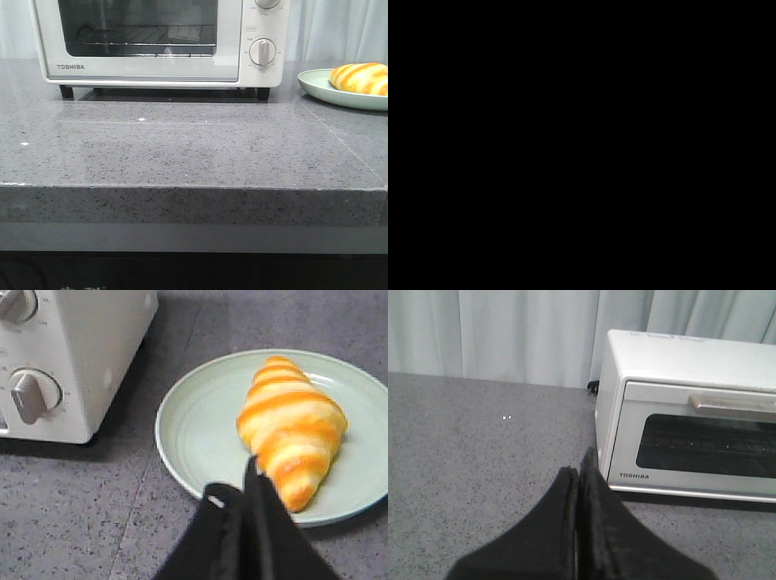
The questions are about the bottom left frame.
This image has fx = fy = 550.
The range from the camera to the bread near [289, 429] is 39 cm.
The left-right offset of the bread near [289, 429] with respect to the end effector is 4 cm right.
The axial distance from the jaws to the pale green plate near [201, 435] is 30 cm.
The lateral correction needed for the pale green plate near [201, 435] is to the left.
